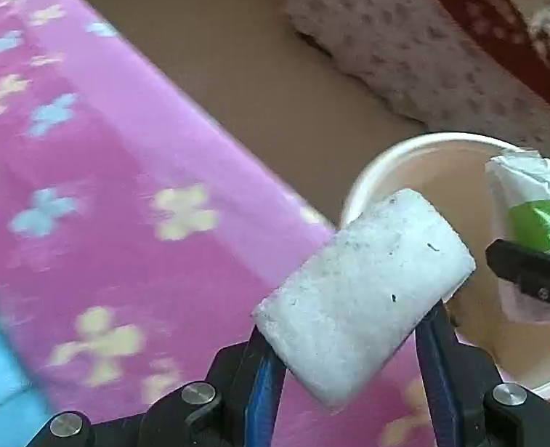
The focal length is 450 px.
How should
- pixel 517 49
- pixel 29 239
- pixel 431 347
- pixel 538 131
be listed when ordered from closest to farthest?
pixel 431 347
pixel 29 239
pixel 517 49
pixel 538 131

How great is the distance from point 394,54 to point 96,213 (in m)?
0.694

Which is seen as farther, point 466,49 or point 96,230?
point 466,49

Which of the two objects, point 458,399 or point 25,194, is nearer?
point 458,399

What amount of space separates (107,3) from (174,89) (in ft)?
3.596

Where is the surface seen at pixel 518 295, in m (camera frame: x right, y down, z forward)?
(0.097, 0.030, 0.160)

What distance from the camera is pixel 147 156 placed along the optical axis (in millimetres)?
285

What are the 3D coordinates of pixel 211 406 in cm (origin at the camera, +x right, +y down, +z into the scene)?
(-1.3, 3.4, 7.7)

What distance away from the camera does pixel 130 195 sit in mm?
269

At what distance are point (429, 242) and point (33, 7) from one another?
483 millimetres

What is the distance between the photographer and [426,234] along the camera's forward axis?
0.346ft

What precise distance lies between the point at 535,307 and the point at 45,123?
1.094ft

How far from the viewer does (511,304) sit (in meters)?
0.166

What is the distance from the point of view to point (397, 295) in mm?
99

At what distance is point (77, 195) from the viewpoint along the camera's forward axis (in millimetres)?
269

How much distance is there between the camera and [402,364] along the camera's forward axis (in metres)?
0.215

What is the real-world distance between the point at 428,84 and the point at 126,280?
2.279ft

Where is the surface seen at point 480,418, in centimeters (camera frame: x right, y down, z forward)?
(3.5, 3.5, 6.8)

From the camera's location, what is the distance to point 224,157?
285mm

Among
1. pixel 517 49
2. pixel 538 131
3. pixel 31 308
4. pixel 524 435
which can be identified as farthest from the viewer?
pixel 538 131

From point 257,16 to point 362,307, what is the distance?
1.153 m

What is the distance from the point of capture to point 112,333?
0.734 feet

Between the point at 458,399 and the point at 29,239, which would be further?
the point at 29,239
